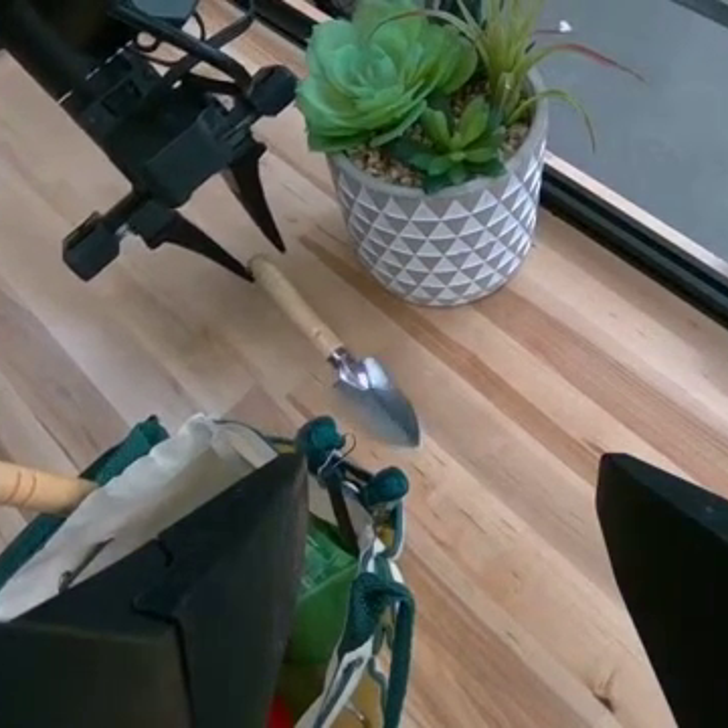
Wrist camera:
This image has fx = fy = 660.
Operator: What about the small metal trowel near (365, 385), within 40 centimeters of the jaw tips? Answer yes or no.
Robot: yes
Operator: Say whether the wooden handle near (271, 280) is less than 30 centimeters from the pincer tips. Answer yes or no.
Robot: no
Operator: In the direction the gripper is pointing, how far off is the white patterned pot near (441, 243), in centimeters?
Robot: 28.4
